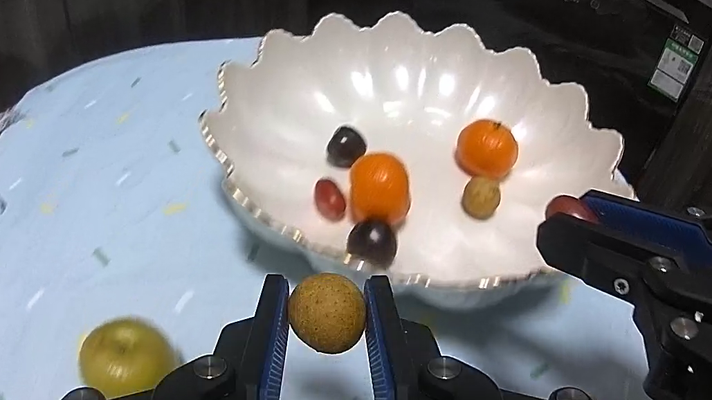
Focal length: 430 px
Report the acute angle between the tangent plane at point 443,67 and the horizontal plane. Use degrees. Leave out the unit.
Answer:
48
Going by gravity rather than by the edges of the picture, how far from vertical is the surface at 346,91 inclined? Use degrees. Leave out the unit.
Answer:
50
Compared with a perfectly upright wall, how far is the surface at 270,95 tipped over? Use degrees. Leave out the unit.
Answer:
37
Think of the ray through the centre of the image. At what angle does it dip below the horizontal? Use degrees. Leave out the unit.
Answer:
45
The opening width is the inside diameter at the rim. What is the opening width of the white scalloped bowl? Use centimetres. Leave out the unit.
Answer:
27.3
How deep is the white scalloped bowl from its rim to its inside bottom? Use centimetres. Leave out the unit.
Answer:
6.1
